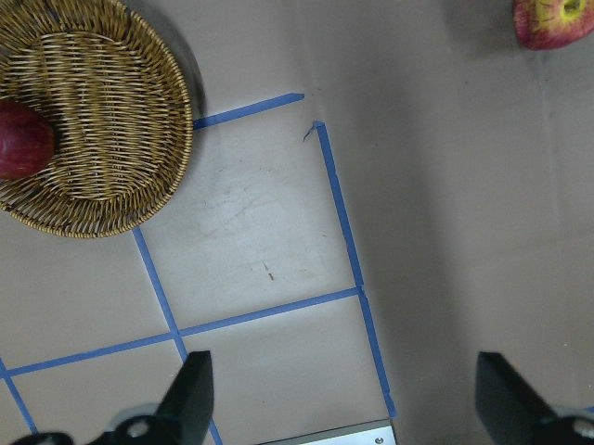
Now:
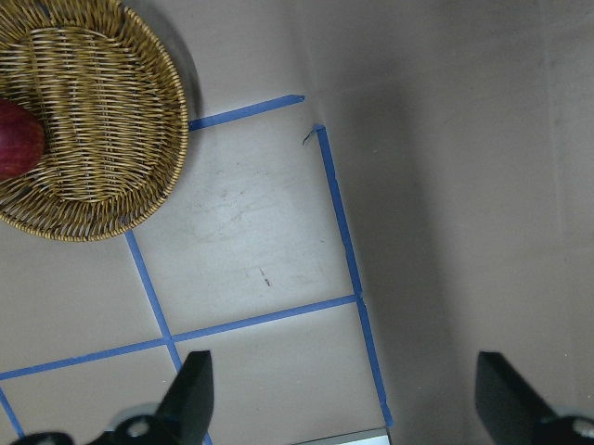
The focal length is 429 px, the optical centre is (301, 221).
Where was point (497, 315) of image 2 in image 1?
[497, 306]
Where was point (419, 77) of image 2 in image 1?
[414, 74]
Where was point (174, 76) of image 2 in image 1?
[179, 76]
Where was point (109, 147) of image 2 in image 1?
[117, 147]
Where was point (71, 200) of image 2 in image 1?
[80, 199]
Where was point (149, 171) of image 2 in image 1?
[156, 169]
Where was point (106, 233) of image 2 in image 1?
[114, 229]
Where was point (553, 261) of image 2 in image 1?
[551, 252]
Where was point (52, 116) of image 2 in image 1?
[61, 117]
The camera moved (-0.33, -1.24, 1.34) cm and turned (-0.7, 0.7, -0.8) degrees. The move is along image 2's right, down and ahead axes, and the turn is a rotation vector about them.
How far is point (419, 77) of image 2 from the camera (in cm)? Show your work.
In image 1: (414, 74)
Lens distortion: small
With the camera's turn undone = (414, 74) rotated by (0.7, -0.7, 0.8) degrees = (411, 70)
Parallax in x = 411 − 419 = -8 px, too small to triangulate
Depth by eye ≈ 43.9 cm
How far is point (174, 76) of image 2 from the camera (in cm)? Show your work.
In image 1: (179, 76)
Lens distortion: small
With the camera's turn undone = (179, 76) rotated by (0.7, -0.7, 0.8) degrees = (175, 68)
Parallax in y = 68 − 76 = -8 px, too small to triangulate
Depth by eye ≈ 40.6 cm
